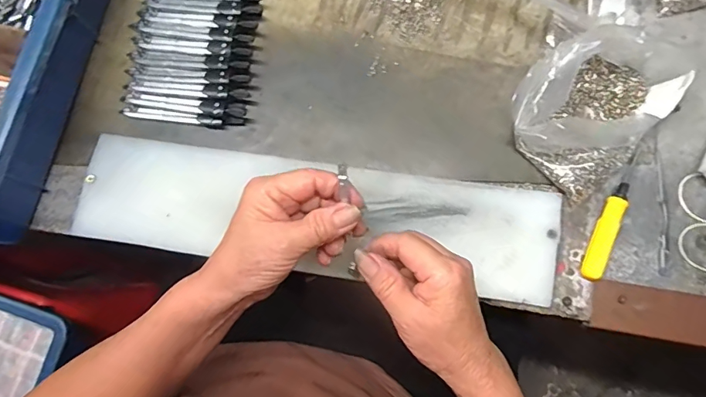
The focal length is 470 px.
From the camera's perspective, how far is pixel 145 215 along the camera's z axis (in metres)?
0.398

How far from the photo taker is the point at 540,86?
0.363 m

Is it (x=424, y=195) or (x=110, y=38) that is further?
(x=110, y=38)

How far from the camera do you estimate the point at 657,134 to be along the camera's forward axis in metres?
0.404

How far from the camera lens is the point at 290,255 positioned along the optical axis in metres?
0.292

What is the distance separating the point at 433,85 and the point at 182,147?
229 millimetres

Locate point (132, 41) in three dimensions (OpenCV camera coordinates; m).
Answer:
(-0.205, -0.146, 0.436)

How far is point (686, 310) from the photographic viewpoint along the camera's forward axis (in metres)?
0.367

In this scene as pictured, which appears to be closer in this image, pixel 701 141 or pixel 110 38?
pixel 701 141

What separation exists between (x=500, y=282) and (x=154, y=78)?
34.6cm

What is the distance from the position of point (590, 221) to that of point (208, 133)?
33.7 cm

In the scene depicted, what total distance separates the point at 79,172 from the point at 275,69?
0.198 meters

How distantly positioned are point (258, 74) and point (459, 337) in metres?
0.288

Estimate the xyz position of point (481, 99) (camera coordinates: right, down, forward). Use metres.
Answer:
(0.115, -0.088, 0.418)

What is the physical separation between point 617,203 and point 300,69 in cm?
29.5

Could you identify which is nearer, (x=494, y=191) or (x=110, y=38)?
(x=494, y=191)

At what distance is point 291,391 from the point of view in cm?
35.4

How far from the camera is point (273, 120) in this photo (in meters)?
0.417

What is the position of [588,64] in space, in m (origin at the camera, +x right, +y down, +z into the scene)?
(0.202, -0.114, 0.400)

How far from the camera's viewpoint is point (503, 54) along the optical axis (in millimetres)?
421

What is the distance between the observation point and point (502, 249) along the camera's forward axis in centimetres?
37.5
